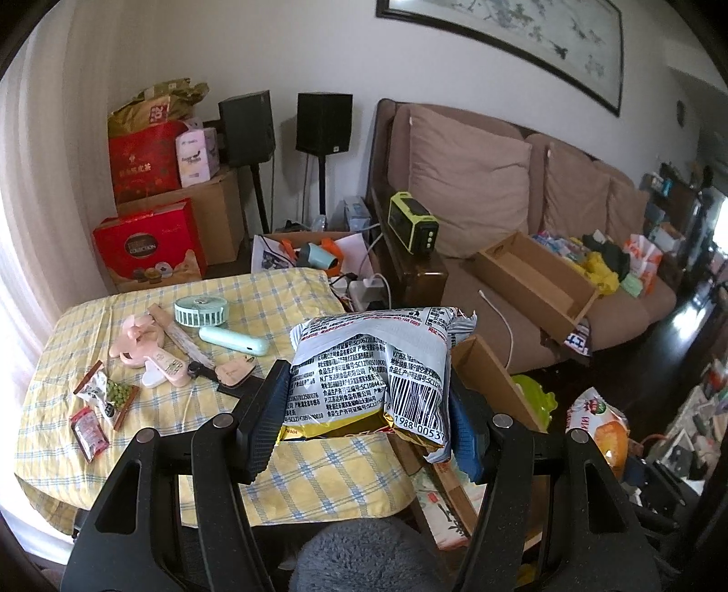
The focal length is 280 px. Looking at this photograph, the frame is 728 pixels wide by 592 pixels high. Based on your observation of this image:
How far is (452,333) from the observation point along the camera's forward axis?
0.112 m

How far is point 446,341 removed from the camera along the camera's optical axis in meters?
0.100

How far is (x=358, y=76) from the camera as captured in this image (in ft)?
2.809

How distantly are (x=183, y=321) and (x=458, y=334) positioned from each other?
34.8 centimetres

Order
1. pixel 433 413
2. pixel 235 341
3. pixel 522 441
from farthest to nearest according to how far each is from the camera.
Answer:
pixel 235 341
pixel 433 413
pixel 522 441

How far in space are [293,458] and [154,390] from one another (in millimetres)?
202

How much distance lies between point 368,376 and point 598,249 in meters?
1.324

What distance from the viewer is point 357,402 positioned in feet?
0.300

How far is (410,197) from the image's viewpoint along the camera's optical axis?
64.2cm

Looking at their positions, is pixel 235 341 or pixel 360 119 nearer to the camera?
pixel 235 341

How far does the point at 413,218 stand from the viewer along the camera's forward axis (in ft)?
1.841

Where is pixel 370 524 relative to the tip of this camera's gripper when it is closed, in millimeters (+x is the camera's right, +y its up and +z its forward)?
(8, -176, 61)

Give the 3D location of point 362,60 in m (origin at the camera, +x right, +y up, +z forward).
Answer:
(0.002, 0.901, 0.815)

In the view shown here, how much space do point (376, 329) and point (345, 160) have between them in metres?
1.134

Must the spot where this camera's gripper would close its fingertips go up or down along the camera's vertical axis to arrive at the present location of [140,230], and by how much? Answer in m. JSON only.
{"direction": "up", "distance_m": 0.204}

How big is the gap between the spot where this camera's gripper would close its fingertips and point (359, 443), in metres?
0.169

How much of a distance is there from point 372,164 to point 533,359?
2.973ft

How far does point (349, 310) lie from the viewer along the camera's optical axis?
71.4 cm

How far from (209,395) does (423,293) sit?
1.395 feet

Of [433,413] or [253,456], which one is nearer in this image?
[253,456]

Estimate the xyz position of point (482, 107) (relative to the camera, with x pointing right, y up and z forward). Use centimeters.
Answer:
(54.5, 83.7, 98.0)

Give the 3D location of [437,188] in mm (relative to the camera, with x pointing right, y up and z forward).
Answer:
(245, 336, 839)

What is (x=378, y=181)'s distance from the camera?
1.065 meters

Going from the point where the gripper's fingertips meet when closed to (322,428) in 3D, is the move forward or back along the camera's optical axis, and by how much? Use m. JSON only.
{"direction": "back", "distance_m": 0.040}

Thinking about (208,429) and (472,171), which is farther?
(472,171)

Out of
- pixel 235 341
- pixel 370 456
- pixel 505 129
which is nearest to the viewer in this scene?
pixel 370 456

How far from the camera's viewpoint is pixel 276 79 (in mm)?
796
